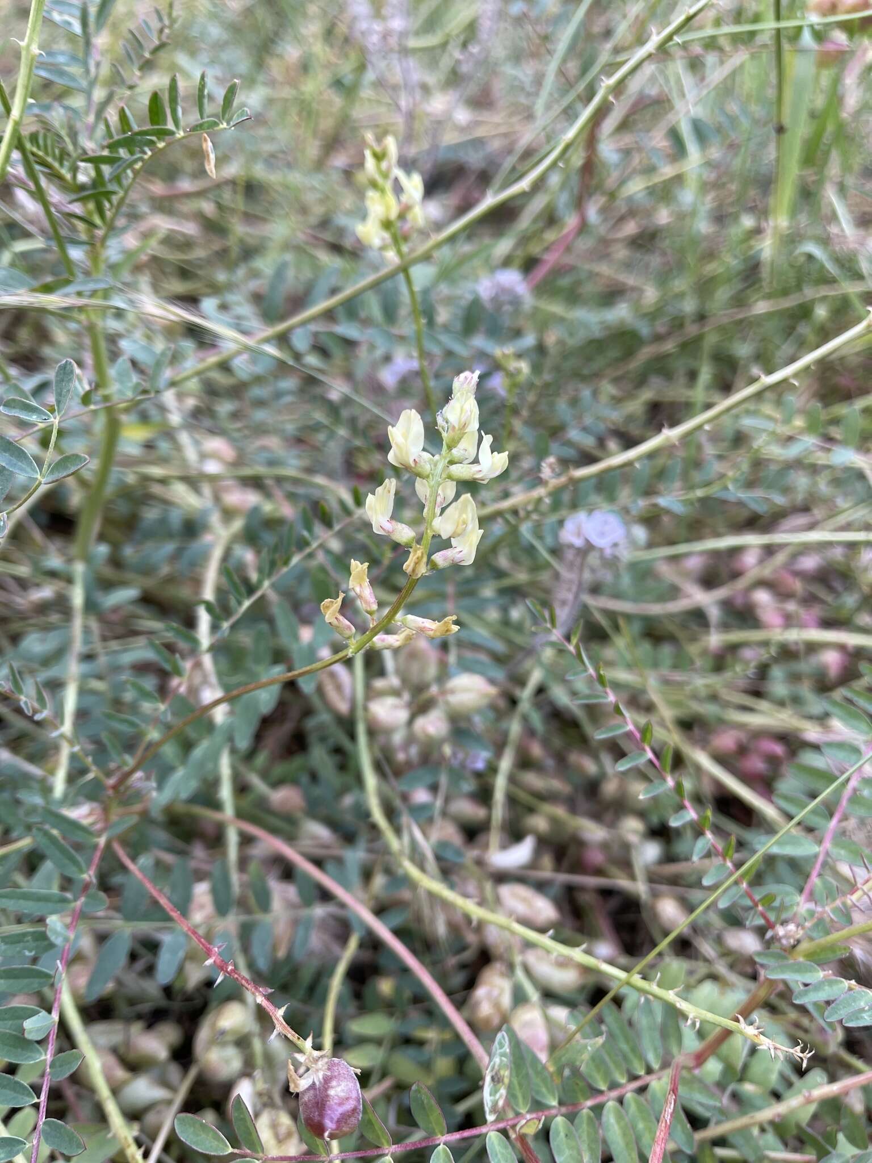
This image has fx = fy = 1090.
Measured along its longest side, the cluster of flower buds at column 435, row 509 is about 40 mm.
The physical width of the green stem at column 86, row 534 comes out to 4 mm.
In terms of distance to the camera, between the reddish plant stem at column 369, row 923 and the cluster of flower buds at column 435, row 509 the larger belongs to the reddish plant stem.
In camera coordinates, the spiny stem at column 504, row 920 has a depth of 192 mm.
From where the picture was taken, the green stem at column 86, row 534 is about 264 mm away.
Going straight from the spiny stem at column 504, row 920 to the reddish plant stem at column 369, row 923 covers 28 mm.
